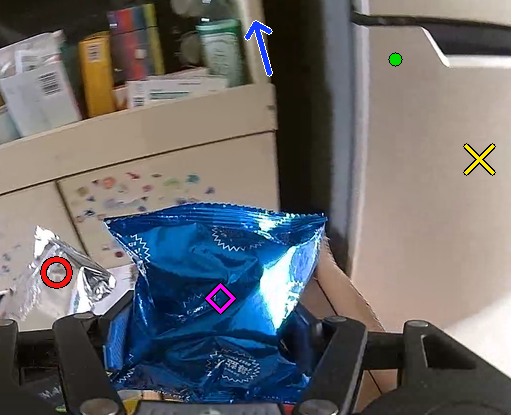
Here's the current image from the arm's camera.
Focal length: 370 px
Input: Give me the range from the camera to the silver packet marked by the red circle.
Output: 19.6 cm.
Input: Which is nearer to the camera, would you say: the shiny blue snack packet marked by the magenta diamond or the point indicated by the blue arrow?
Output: The shiny blue snack packet marked by the magenta diamond.
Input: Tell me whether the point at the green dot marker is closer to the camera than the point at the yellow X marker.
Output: Yes.
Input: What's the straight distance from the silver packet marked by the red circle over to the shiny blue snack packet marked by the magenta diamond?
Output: 13.4 cm.
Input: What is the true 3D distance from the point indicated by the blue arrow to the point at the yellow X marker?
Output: 32.2 cm.
